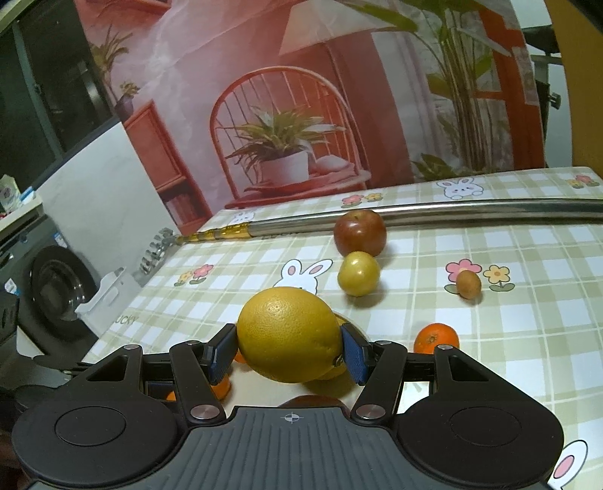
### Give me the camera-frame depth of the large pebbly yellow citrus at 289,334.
The large pebbly yellow citrus at 289,334 sits about 12.3 centimetres away.

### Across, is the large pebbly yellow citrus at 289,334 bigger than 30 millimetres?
Yes

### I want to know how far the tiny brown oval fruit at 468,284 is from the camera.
Estimated at 22.7 centimetres.

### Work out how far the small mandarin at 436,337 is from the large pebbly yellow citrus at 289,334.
Around 13.3 centimetres, point to point.

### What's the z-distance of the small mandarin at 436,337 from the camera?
Its depth is about 18.9 centimetres.

